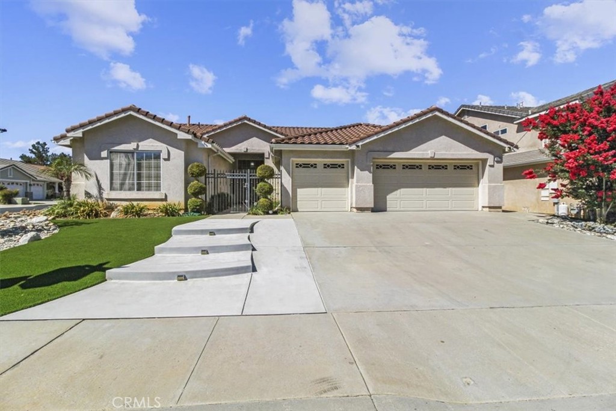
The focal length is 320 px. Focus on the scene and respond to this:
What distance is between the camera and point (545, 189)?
48.5 feet

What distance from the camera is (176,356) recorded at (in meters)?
3.32

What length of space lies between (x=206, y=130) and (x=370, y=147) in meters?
10.8

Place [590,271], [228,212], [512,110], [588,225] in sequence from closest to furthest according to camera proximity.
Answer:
1. [590,271]
2. [588,225]
3. [228,212]
4. [512,110]

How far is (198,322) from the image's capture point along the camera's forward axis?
13.5 ft

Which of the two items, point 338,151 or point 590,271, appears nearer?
point 590,271

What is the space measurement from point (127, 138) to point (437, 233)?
12.5m

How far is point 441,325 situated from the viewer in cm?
411

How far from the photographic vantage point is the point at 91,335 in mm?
3748

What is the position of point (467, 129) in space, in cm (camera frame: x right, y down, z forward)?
(719, -343, 1431)

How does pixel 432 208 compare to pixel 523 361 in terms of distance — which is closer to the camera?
pixel 523 361

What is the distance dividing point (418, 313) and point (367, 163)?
33.0ft

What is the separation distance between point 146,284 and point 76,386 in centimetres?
286

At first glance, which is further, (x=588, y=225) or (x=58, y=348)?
(x=588, y=225)

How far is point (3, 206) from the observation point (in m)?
24.9

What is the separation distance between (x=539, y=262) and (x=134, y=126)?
14534mm

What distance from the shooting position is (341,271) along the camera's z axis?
6.34m

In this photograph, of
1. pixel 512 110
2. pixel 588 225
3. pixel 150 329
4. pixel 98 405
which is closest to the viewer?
pixel 98 405

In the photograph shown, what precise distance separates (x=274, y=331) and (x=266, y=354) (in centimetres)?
52

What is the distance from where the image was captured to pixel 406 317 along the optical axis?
4328mm

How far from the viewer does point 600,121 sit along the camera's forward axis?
10.3 metres

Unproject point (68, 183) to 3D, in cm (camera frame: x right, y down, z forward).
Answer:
(-1036, -96, 1368)

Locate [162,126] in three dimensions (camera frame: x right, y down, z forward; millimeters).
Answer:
(-5972, -3251, 12961)
